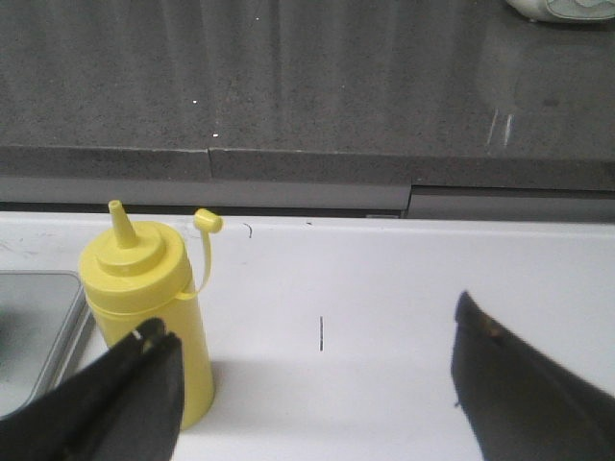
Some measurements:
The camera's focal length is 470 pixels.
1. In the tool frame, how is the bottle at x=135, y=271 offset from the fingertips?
Left 9.8 centimeters, down 4.9 centimeters and forward 13.8 centimeters.
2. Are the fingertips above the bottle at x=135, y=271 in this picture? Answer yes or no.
No.
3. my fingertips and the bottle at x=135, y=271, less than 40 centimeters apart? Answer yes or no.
Yes.
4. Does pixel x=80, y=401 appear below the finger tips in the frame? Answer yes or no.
Yes.
